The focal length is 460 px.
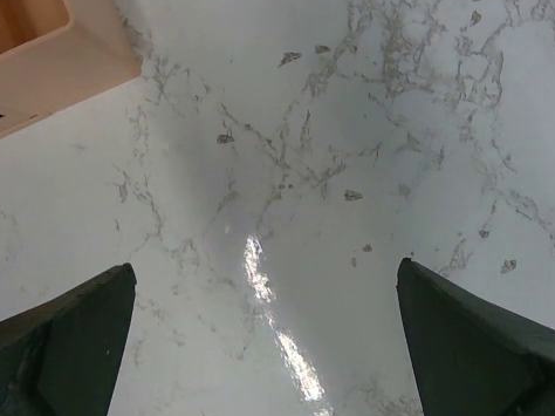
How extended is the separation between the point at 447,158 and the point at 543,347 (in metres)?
0.214

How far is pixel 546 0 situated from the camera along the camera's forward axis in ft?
0.892

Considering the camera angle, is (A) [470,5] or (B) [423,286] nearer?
(B) [423,286]

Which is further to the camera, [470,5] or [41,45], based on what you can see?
[470,5]

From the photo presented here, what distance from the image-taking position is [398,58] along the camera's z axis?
0.909 ft

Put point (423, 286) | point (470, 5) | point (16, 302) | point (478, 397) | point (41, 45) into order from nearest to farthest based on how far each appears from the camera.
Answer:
point (478, 397)
point (423, 286)
point (41, 45)
point (470, 5)
point (16, 302)

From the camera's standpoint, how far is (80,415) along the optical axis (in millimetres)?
104

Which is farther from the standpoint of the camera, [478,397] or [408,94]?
[408,94]

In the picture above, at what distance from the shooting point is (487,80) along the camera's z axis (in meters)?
0.275

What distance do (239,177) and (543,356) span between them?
0.225 m

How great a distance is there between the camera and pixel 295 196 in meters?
0.283

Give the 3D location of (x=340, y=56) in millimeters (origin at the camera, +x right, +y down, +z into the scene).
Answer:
(38, -91, 278)

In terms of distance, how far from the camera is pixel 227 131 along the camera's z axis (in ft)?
0.929

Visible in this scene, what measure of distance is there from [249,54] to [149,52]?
6.3cm

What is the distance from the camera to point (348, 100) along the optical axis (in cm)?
27.9

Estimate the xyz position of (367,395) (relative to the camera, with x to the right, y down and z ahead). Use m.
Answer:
(0.057, 0.118, 0.288)

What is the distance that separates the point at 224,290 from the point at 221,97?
0.391 feet

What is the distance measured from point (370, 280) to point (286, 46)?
15.2cm

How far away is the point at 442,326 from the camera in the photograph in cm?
11.1

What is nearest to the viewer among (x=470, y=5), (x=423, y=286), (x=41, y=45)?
(x=423, y=286)

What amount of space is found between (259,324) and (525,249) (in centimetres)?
16.9

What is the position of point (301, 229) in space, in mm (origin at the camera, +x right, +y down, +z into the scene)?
(15, 13, 284)

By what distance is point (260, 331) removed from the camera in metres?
0.288
